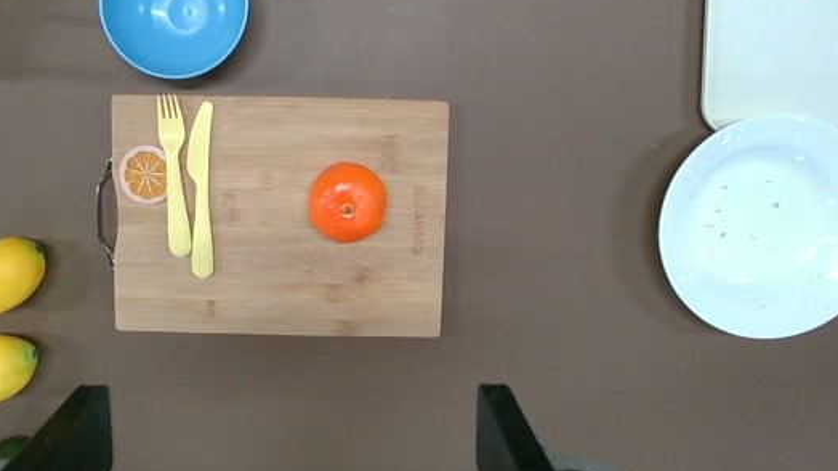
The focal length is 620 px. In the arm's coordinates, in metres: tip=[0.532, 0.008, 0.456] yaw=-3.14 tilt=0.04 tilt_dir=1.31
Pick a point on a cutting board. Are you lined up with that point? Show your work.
Cutting board: at (279, 218)
Where the gripper would land: (329, 175)
Error right in the picture ≈ -0.051 m
Error up in the picture ≈ -0.048 m
Picture right, in the arm's axes = (cos(yaw), sin(yaw)) = (cos(-3.14), sin(-3.14)) = (-1.000, -0.002)
Picture up, in the arm's axes = (-sin(yaw), cos(yaw)) = (0.002, -1.000)
Move = error right × picture right + error up × picture up = -0.051 × (-1.000, -0.002) + (-0.048) × (0.002, -1.000) = (0.051, 0.048) m
Goal = tip + move = (0.532, 0.008) + (0.051, 0.048) = (0.583, 0.056) m
Length of the move = √(0.051² + 0.048²) = 0.070 m
Lined up (within 0.02 m)? 0.070 ≥ 0.02, so no
